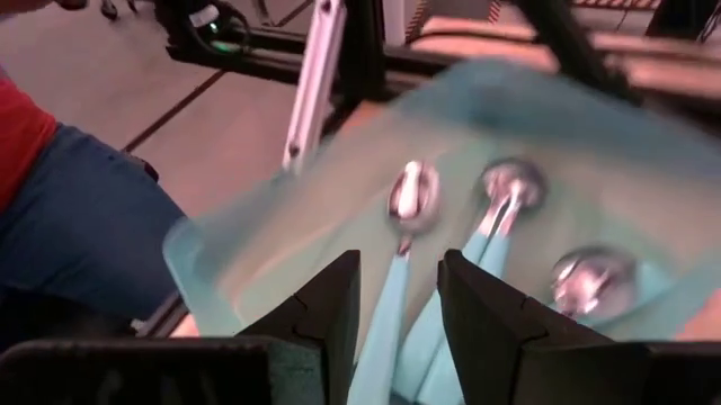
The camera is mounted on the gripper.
| fingertip plane to the spoons at pixel 407,197 | 14.6 cm |
| the spoons at pixel 407,197 left-right relation to gripper | right |
